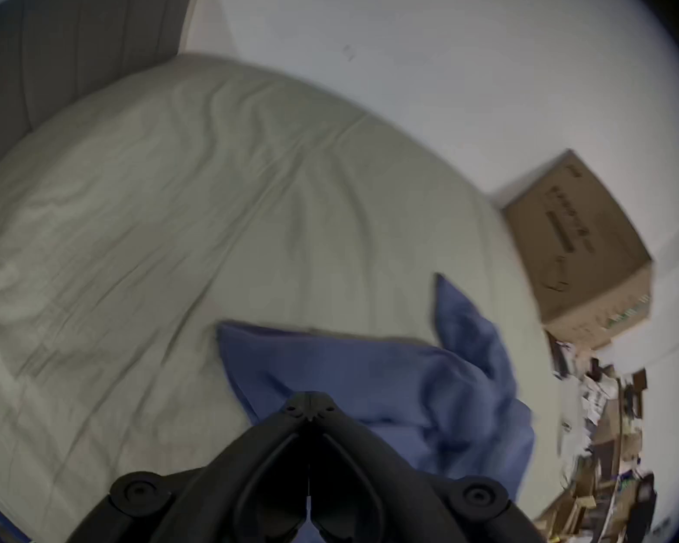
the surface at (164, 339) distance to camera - 16.7 centimetres
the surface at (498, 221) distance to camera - 83.4 centimetres
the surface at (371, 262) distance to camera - 33.2 centimetres
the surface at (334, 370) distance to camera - 22.3 centimetres
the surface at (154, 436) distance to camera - 12.5 centimetres
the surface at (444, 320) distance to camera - 35.3 centimetres
